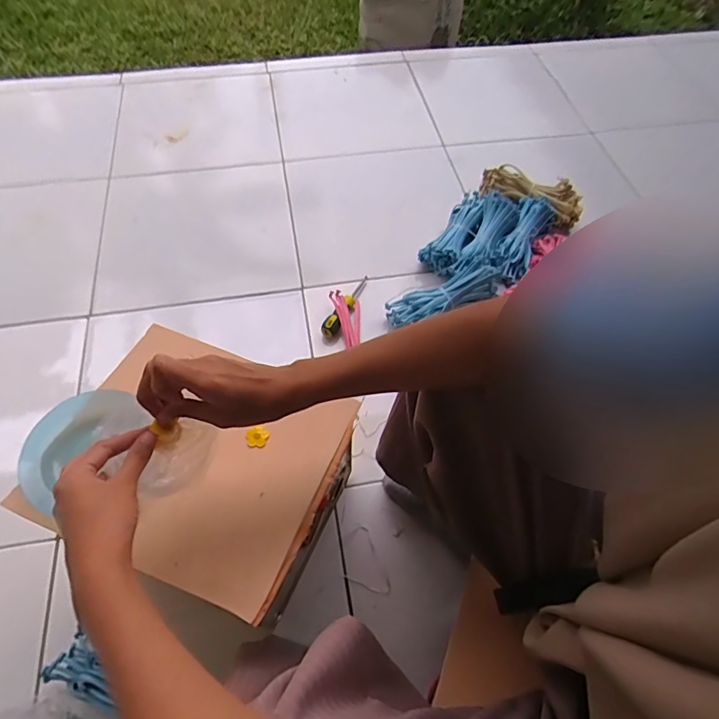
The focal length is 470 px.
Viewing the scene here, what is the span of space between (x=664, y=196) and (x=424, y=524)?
1.154m

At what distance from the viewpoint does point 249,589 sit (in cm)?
42.9

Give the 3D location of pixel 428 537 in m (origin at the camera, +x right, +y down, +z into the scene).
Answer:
(0.099, 0.254, 0.674)

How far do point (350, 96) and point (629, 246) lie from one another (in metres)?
0.894

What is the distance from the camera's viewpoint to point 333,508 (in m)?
0.693

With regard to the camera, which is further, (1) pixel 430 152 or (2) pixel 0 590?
(1) pixel 430 152

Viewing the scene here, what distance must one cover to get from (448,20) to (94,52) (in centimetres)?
126.0

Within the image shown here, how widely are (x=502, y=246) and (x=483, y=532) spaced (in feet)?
2.049

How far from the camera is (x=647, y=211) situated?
130.1 cm

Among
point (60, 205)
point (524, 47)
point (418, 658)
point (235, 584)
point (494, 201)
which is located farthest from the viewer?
point (524, 47)

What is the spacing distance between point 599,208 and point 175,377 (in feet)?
4.242

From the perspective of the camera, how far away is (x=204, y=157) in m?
1.376

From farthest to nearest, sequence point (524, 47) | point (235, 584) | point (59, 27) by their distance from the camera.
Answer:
point (59, 27), point (524, 47), point (235, 584)

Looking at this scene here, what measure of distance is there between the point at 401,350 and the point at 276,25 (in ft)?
6.538

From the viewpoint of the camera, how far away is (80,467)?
0.348 m

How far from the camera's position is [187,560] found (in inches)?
17.41

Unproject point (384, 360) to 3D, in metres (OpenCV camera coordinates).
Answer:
(0.020, 0.001, 0.379)

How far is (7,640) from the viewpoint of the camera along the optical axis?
613 millimetres

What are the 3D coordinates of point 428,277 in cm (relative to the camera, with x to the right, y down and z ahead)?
(13.5, -16.0, 92.5)

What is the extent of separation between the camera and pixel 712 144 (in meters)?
1.195

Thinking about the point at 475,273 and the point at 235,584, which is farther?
the point at 475,273

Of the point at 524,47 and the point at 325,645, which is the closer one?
the point at 325,645

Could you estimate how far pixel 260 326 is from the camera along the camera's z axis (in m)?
0.948
